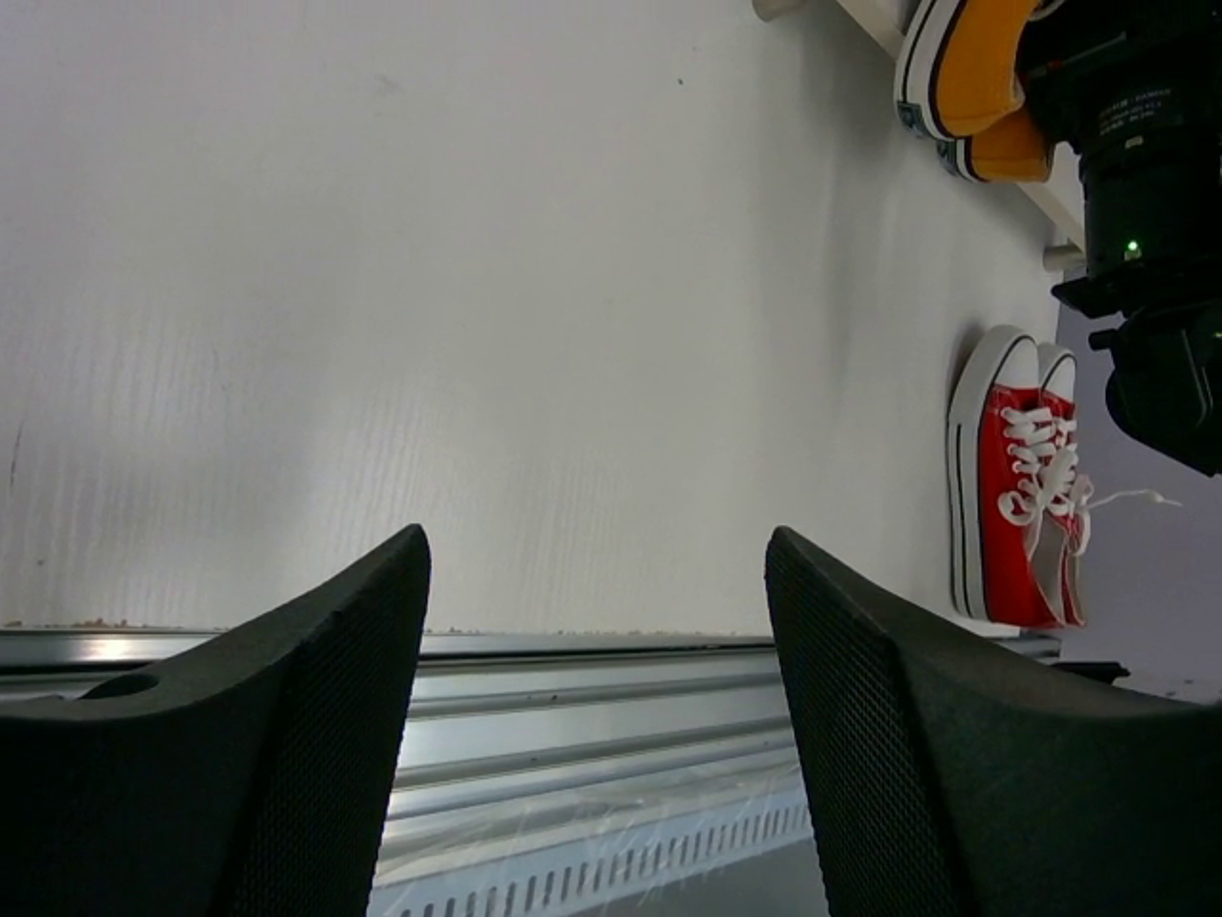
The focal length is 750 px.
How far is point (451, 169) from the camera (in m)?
0.314
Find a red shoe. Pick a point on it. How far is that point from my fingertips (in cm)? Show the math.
Where the fingertips would meet: pixel (596, 554), depth: about 14.9 cm
Red shoe: pixel (999, 430), depth: about 60.2 cm
Ahead = object depth - fingertip depth = 60.2 - 14.9 = 45.3 cm
Right of the fingertips: about 31.6 cm
Down from the fingertips: about -4.4 cm
Straight-line distance = sqrt(ahead^2 + right^2 + down^2) = sqrt(45.3^2 + 31.6^2 + (-4.4)^2) = 55.4 cm
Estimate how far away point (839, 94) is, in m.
0.490
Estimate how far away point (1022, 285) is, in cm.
69.7
